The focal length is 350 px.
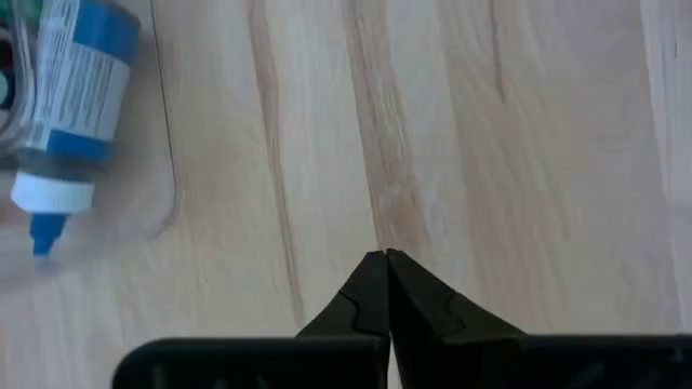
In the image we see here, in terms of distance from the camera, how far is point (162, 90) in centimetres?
18.2

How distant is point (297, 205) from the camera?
17.9cm

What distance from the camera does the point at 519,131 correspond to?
17.4 cm

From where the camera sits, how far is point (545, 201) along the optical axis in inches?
6.83

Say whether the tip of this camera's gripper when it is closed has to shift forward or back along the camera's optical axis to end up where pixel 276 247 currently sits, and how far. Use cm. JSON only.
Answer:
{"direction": "forward", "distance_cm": 7.1}

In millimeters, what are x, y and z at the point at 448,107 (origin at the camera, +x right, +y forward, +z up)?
(50, 175, 45)

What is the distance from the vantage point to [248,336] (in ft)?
0.615

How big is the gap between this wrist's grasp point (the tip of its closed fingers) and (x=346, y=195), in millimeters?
73

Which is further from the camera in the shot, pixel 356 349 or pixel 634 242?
pixel 634 242

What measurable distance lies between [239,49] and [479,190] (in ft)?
0.467

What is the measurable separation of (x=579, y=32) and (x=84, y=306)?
292mm

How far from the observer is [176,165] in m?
0.182

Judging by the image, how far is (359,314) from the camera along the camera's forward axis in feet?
0.212

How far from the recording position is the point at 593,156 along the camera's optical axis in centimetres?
17.2

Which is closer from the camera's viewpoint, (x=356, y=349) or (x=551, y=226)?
(x=356, y=349)

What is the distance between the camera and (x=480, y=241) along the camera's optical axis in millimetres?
175

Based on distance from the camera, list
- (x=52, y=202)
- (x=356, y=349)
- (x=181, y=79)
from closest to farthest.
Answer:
(x=356, y=349)
(x=52, y=202)
(x=181, y=79)

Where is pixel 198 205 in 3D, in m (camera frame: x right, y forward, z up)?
(-0.078, 0.182, -0.004)

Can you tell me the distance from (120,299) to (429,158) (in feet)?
0.585

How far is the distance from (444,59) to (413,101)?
0.085 ft

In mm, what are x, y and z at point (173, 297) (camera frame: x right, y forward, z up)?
(-92, 183, -53)

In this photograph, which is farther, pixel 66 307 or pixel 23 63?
pixel 66 307

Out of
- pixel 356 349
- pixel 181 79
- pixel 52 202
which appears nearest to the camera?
pixel 356 349

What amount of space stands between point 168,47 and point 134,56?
0.067ft

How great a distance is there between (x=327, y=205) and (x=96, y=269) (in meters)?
0.128

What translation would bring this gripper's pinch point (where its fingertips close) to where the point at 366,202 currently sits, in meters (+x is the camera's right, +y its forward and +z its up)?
(-0.001, 0.068, 0.017)

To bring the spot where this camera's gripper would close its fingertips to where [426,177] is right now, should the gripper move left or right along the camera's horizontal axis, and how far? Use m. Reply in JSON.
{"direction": "right", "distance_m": 0.029}
